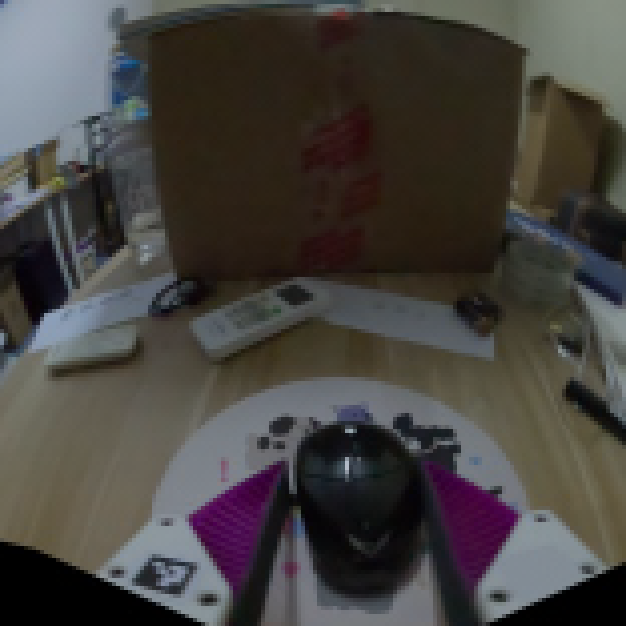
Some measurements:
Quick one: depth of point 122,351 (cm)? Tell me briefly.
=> Looks like 29.6 cm.
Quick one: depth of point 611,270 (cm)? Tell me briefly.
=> Looks like 39.2 cm.
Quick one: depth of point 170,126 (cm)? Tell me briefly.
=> Looks like 30.9 cm.
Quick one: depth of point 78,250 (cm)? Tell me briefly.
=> Looks like 200.0 cm.
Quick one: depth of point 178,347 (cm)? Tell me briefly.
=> Looks like 32.0 cm.
